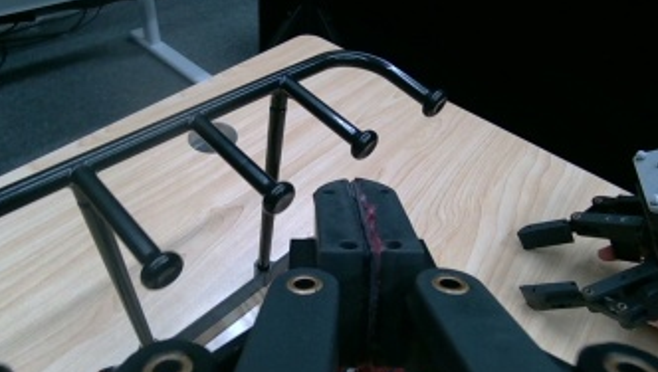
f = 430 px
Which is farther away in this picture, pixel x=217, y=268 or pixel x=234, y=97?
[a] pixel x=217, y=268
[b] pixel x=234, y=97
Answer: [a]
What's the distance between pixel x=4, y=42 and pixel x=460, y=248?
[a] 4470 mm
[b] 2886 mm
[c] 1863 mm
[d] 1203 mm
Answer: [c]
How far would I have to move to get from pixel x=217, y=268 to pixel x=234, y=97 in a straight line?
[a] 195 mm
[b] 111 mm
[c] 341 mm
Answer: [a]
What's the z-distance of pixel x=129, y=93 from the camera?
[a] 1439 mm
[b] 213 mm
[c] 403 mm
[d] 761 mm
Answer: [a]
From where this photo was taken, how far away is pixel x=460, y=248?
[a] 692 mm
[b] 376 mm
[c] 2343 mm
[d] 1273 mm
Answer: [b]
Compute the depth of pixel x=4, y=42 in camera coordinates.
[a] 2415 mm
[b] 990 mm
[c] 1547 mm
[d] 634 mm
Answer: [c]
If I'm looking through this camera, how far away is pixel x=183, y=315?
[a] 640 mm
[b] 299 mm
Answer: [b]
